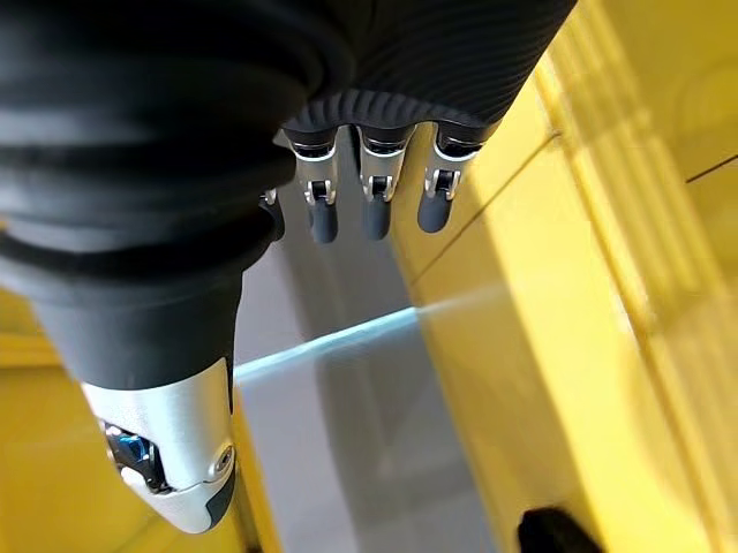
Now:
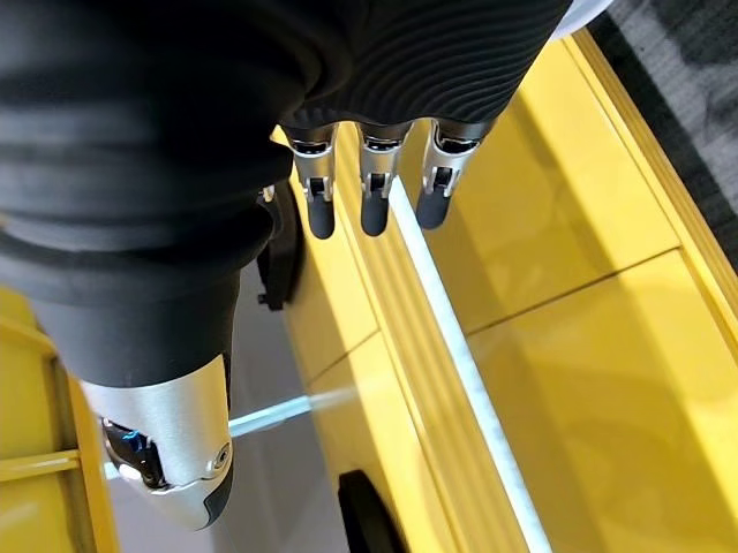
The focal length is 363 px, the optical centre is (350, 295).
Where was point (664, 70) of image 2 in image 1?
out of view
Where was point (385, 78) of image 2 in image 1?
on the gripper
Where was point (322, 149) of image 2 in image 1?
on the gripper
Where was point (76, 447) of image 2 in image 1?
hidden
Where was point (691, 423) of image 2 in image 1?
out of view
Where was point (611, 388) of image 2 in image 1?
out of view
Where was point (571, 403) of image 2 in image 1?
out of view
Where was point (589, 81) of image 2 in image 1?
out of view
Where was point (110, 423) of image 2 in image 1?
on the gripper
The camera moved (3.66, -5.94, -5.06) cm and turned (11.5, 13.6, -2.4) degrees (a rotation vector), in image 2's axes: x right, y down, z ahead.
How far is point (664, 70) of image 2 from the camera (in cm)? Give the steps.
In image 1: out of view, so can't triangulate
Depth ≈ 49.9 cm
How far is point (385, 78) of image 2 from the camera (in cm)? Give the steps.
In image 1: it moves with the camera, so can't triangulate
Depth ≈ 7.6 cm
